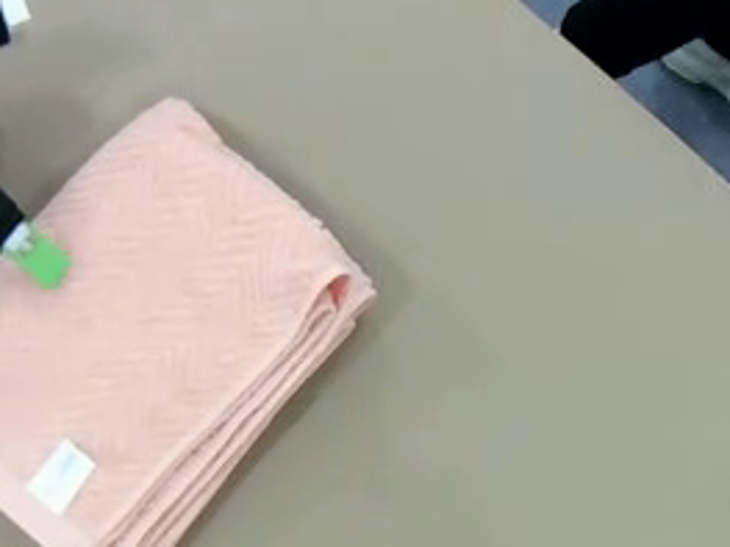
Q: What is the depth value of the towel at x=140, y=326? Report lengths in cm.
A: 60.2 cm
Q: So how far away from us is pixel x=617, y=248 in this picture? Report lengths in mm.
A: 678 mm
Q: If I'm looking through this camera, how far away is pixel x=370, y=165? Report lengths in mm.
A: 693 mm
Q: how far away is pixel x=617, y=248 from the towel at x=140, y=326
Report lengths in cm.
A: 32.2 cm
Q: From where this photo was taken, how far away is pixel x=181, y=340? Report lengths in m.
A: 0.600 m
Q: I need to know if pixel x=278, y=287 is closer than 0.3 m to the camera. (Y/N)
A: N
